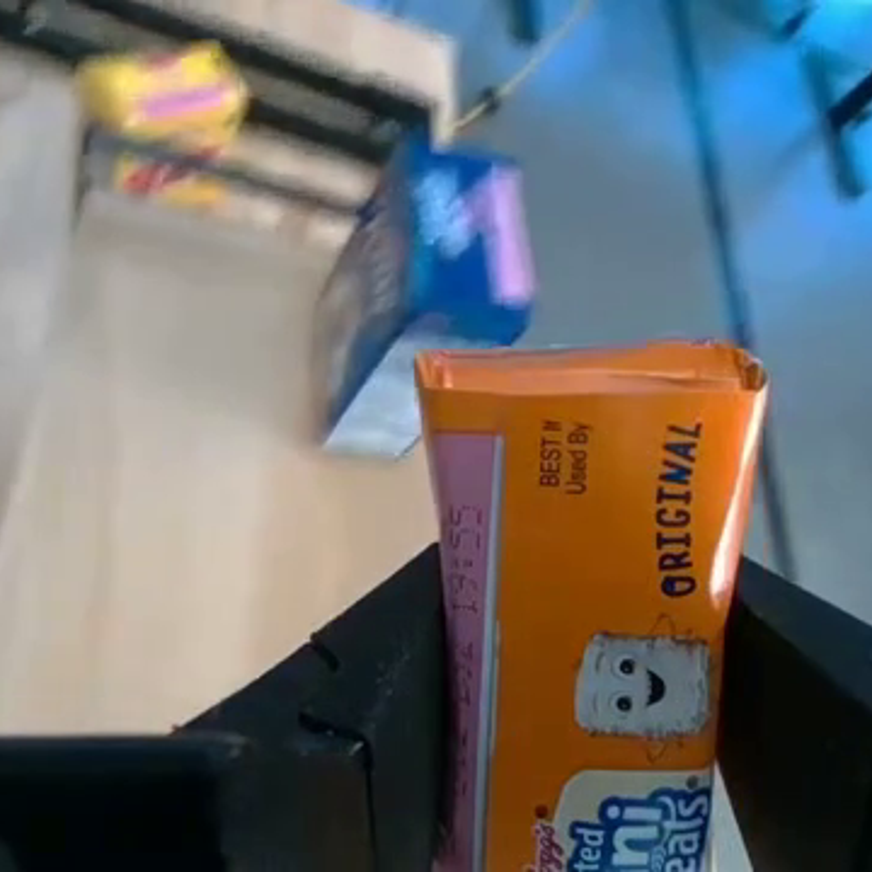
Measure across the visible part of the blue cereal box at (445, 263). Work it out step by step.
True span ~ 13.5 cm
Edge pixels: (354, 452), (497, 158)
Span in pixels = sqrt((497 - 354)**2 + (452 - 158)**2) = 327 px
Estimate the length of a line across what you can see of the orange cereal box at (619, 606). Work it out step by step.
True span ~ 3.0 cm
Edge pixels: (446, 606), (727, 606)
Span in pixels = 727 - 446 = 281 px
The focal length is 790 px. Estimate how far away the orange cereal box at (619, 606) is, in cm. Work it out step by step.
Depth = focal length * true span / span in pixels = 790 * 3.0 / 281 = 8.4 cm
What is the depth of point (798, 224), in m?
2.583
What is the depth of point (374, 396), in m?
0.299
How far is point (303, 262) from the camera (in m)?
0.373
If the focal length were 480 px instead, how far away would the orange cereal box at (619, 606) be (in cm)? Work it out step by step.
Depth = focal length * true span / span in pixels = 480 * 3.0 / 281 = 5.1 cm
